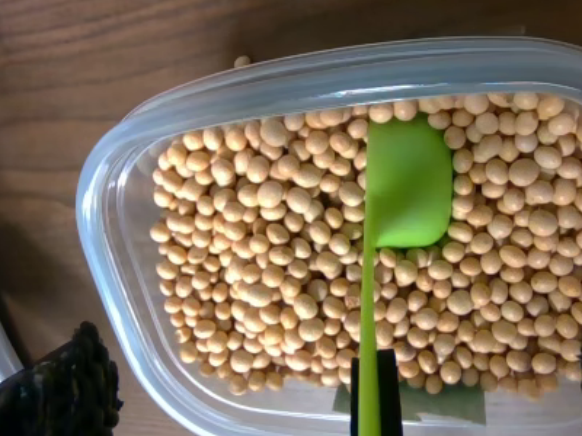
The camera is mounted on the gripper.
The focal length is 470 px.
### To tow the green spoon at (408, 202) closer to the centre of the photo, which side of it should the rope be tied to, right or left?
Left

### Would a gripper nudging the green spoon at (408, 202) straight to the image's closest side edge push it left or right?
Right

